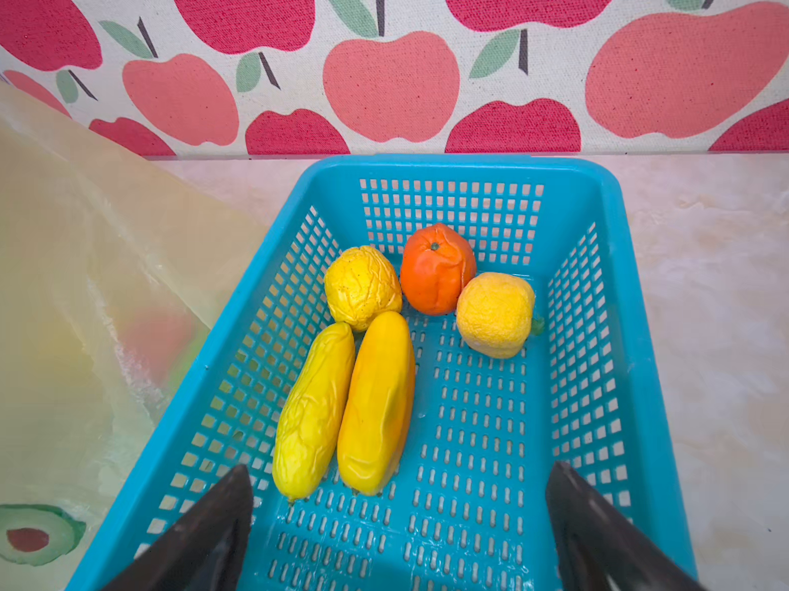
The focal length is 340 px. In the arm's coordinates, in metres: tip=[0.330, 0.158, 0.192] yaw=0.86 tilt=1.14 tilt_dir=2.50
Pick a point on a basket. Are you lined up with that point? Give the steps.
Basket: at (451, 538)
Where the gripper would land if lowered vertically: (433, 533)
Gap right in the picture: about 0.012 m
Gap up in the picture: about -0.003 m
Picture right, in the arm's axes = (cos(yaw), sin(yaw)) = (cos(0.86), sin(0.86)) = (0.652, 0.758)
Picture up, in the arm's axes = (-sin(yaw), cos(yaw)) = (-0.758, 0.652)
Move = gap right * picture right + gap up * picture up = 0.012 * (0.652, 0.758) + (-0.003) * (-0.758, 0.652) = (0.010, 0.007) m
Goal = tip + move = (0.330, 0.158) + (0.010, 0.007) = (0.340, 0.165) m
Length of the move = sqrt(0.010^2 + 0.007^2) = 0.012 m
Lined up (within 0.02 m)? 0.012 < 0.02, so yes
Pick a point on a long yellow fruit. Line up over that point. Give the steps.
Long yellow fruit: at (374, 429)
Where the gripper would land if lowered vertically: (433, 533)
Gap right in the picture: about -0.034 m
Gap up in the picture: about 0.052 m
Picture right, in the arm's axes = (cos(yaw), sin(yaw)) = (cos(0.86), sin(0.86)) = (0.652, 0.758)
Picture up, in the arm's axes = (-sin(yaw), cos(yaw)) = (-0.758, 0.652)
Move = gap right * picture right + gap up * picture up = -0.034 * (0.652, 0.758) + 0.052 * (-0.758, 0.652) = (-0.062, 0.008) m
Goal = tip + move = (0.330, 0.158) + (-0.062, 0.008) = (0.268, 0.166) m
Length of the move = sqrt((-0.062)^2 + 0.008^2) = 0.063 m
Already lined up (within 0.02 m)? 0.063 >= 0.02, so no
